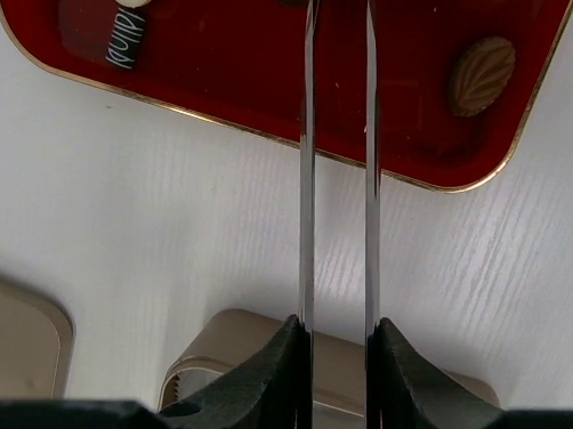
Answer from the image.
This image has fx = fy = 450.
### When the glossy red tray seen at column 220, row 59 is moved to the smooth tan lid seen at column 24, row 329, is the motion up or down in the image?
Down

### Name the horizontal side of the gripper, as seen in the picture, where the glossy red tray seen at column 220, row 59 is.
Left

### Should the smooth tan lid seen at column 24, row 329 go left or right if it is to be horizontally centred in this photo?
Right

### Would the fingertips undershoot the smooth tan lid seen at column 24, row 329 if the gripper advanced 100 mm? (yes/no)
No

